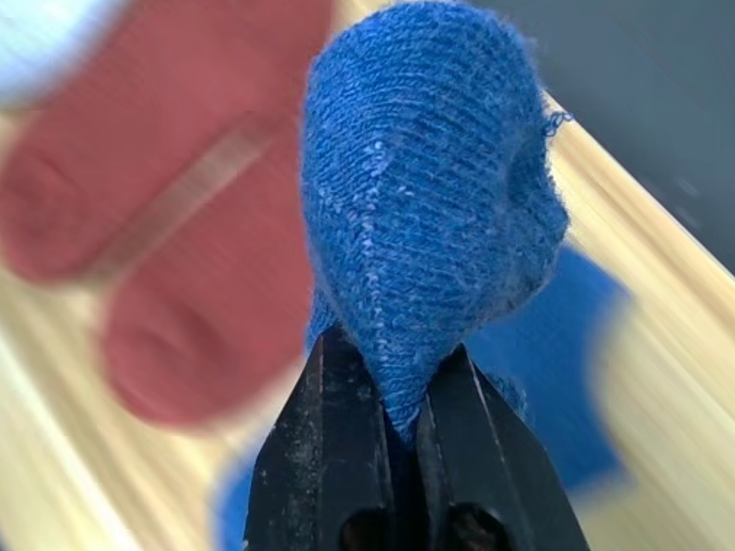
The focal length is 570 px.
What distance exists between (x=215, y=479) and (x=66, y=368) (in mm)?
85

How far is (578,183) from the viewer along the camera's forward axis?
0.216 meters

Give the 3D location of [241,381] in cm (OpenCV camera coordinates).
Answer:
(-5.1, 4.3, 22.9)

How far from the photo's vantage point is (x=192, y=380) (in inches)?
9.18

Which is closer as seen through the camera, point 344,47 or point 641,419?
point 344,47

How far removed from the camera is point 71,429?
0.782 ft

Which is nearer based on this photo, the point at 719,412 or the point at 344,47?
the point at 344,47

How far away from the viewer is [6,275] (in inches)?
10.05

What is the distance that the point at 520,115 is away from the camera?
0.256ft

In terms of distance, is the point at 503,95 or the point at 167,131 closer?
the point at 503,95

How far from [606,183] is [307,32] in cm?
13.8

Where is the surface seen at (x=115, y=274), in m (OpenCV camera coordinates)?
(-0.112, -0.001, 0.244)

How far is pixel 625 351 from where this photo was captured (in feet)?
0.689

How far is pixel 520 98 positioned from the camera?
77mm

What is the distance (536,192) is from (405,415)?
42mm

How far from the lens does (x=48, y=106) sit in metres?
0.259

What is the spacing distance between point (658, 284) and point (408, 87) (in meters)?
0.175

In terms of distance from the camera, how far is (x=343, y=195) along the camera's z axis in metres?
0.070

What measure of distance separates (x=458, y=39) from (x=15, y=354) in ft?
0.833

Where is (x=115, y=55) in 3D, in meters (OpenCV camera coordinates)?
(-0.118, -0.102, 0.256)

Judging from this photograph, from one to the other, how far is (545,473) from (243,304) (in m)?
0.183
